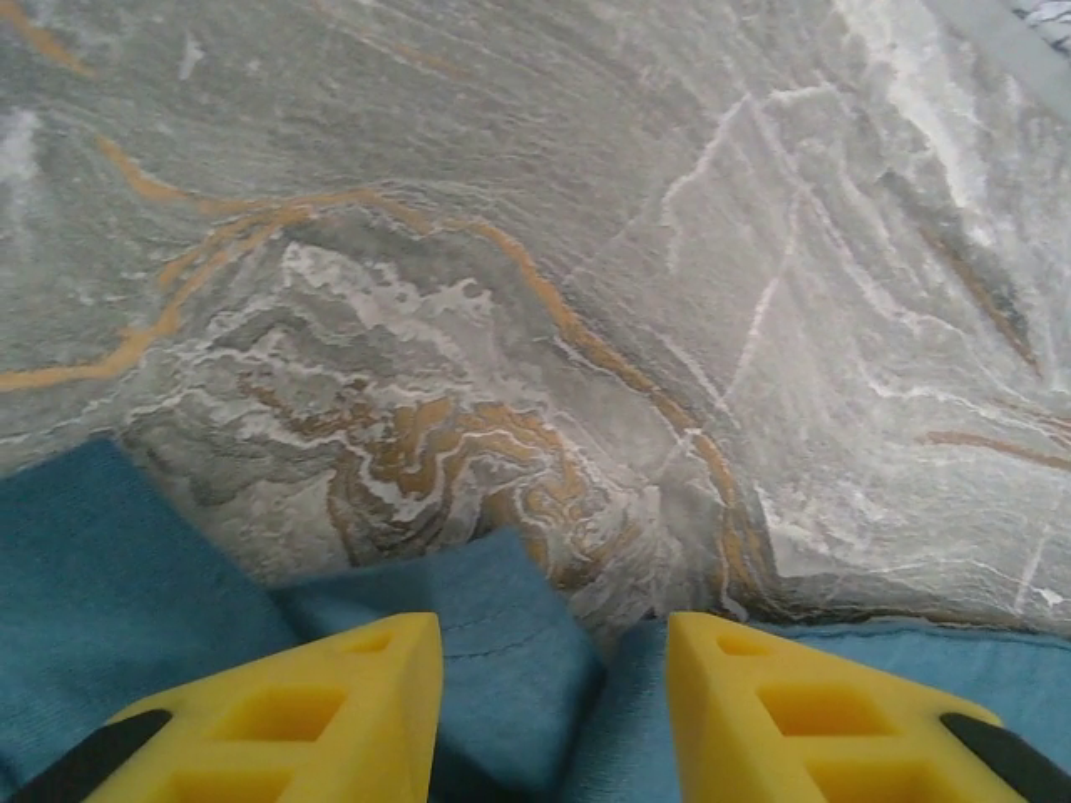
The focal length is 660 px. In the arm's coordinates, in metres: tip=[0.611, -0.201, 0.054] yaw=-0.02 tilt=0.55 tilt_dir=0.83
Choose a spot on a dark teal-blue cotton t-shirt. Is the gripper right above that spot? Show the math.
Dark teal-blue cotton t-shirt: at (502, 619)
Spot straight below the gripper: (504, 600)
Error right in the picture ≈ -0.001 m
Error up in the picture ≈ -0.004 m
Picture right, in the arm's axes = (cos(yaw), sin(yaw)) = (cos(-0.02), sin(-0.02)) = (1.000, -0.020)
Picture up, in the arm's axes = (-sin(yaw), cos(yaw)) = (0.020, 1.000)
Move = error right · picture right + error up · picture up = -0.001 · (1.000, -0.020) + (-0.004) · (0.020, 1.000) = (-0.001, -0.004) m
New position = tip + move = (0.611, -0.201) + (-0.001, -0.004) = (0.610, -0.205) m
Distance to move = √((-0.001)² + (-0.004)²) = 0.004 m
Lined up (within 0.02 m)? 0.004 < 0.02, so yes
